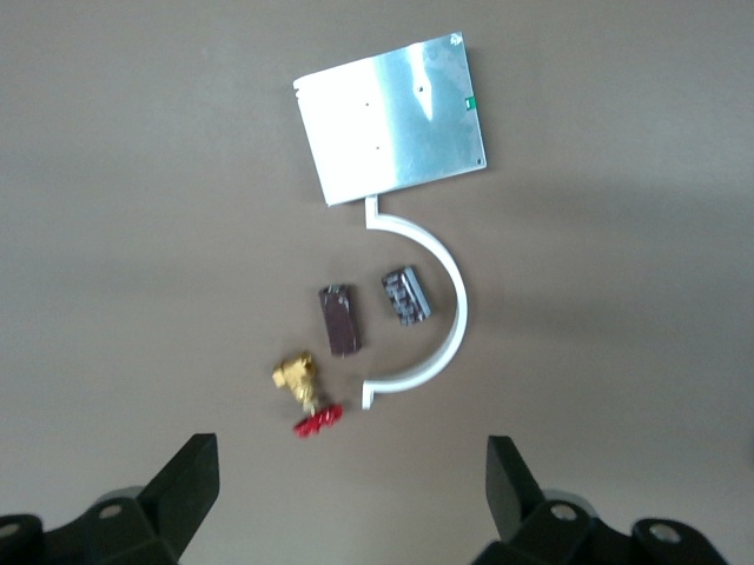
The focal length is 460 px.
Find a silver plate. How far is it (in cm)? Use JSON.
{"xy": [391, 118], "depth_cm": 34.7}
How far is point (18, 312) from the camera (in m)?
0.466
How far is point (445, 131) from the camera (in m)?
0.346
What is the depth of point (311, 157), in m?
0.398
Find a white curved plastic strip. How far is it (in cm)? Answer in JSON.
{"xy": [417, 376], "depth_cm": 42.3}
